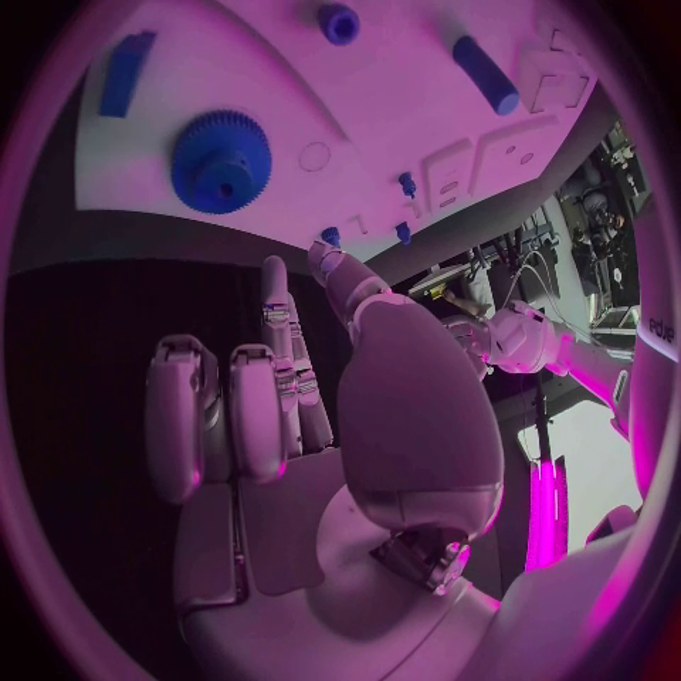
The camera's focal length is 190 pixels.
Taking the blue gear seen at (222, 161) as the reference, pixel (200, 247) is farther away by 81 mm.
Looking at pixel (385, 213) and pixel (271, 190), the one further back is pixel (385, 213).
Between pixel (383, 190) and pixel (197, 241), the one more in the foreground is pixel (197, 241).
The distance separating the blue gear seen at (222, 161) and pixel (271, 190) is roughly 61 mm.
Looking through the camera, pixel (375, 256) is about 354 mm away.
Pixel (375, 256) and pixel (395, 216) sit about 123 mm from each other.
